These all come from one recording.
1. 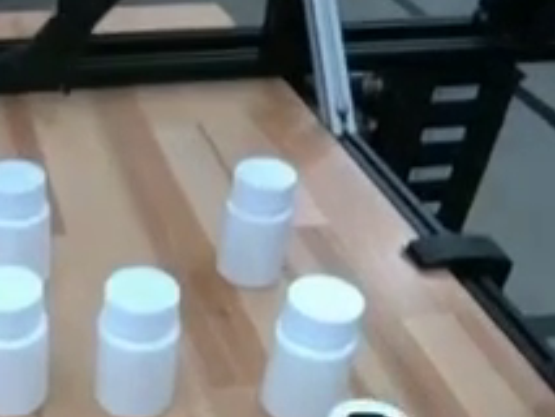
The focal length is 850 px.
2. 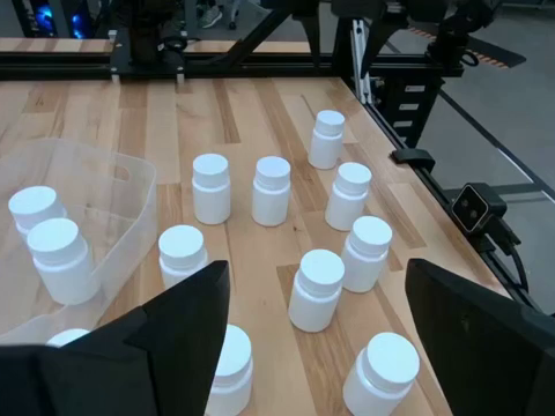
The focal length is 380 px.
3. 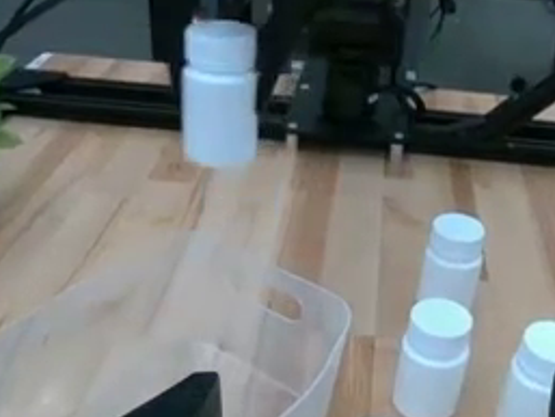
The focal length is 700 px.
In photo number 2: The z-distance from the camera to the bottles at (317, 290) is 11.5 inches.
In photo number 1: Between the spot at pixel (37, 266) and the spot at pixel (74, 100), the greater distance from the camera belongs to the spot at pixel (74, 100).
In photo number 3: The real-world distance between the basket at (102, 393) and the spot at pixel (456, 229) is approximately 10.0 inches.
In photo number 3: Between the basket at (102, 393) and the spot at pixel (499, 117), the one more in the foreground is the basket at (102, 393).
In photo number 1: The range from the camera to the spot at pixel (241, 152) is 26.6 inches.
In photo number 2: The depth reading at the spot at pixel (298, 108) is 25.4 inches.
